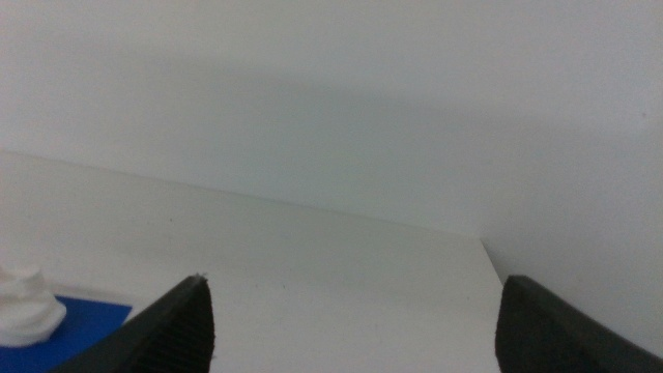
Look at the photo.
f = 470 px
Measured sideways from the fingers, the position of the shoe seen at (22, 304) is 0.234m to the left.
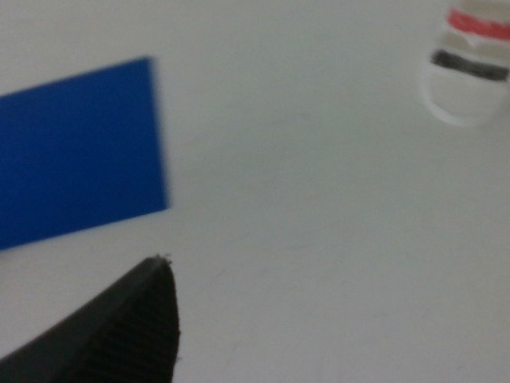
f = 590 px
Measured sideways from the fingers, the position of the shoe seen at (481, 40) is 0.074m to the right.
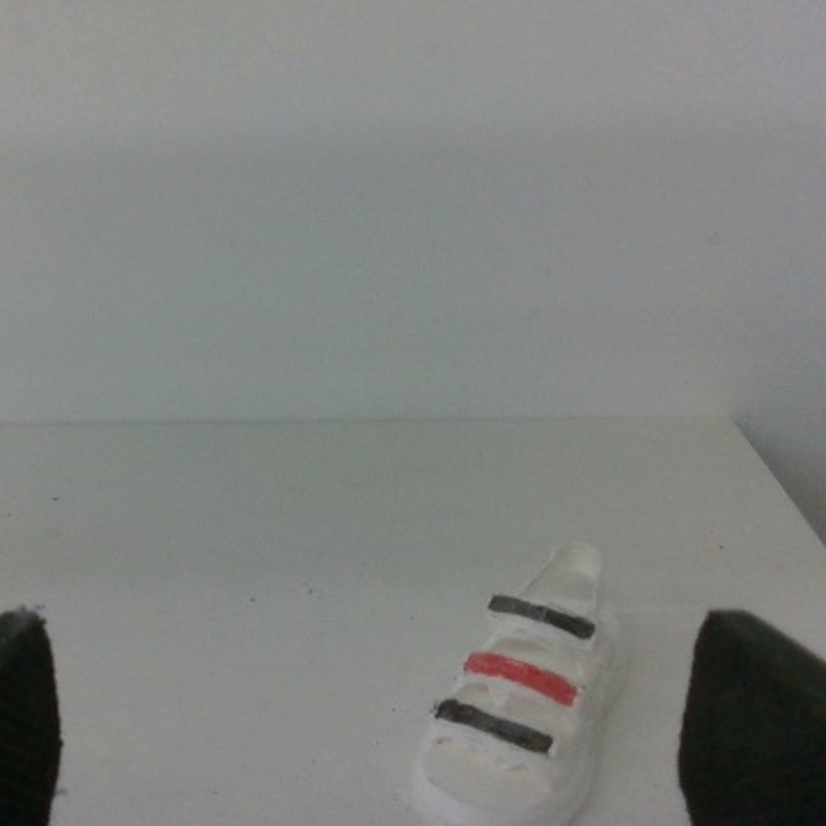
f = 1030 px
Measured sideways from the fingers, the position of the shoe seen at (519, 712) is 0.060m to the right.
